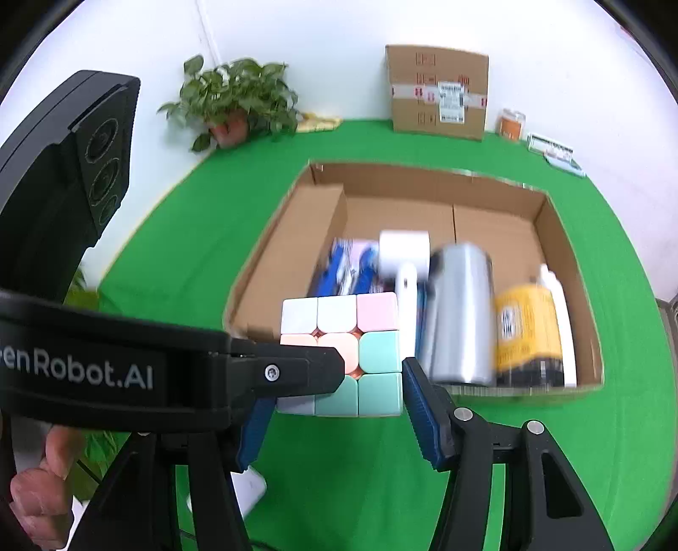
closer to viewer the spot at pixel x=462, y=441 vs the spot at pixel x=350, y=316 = the spot at pixel x=462, y=441
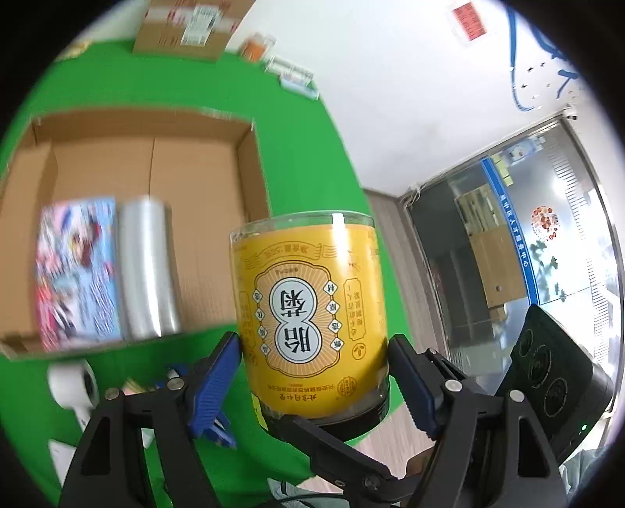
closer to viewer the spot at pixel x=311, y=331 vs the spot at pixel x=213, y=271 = the spot at pixel x=311, y=331
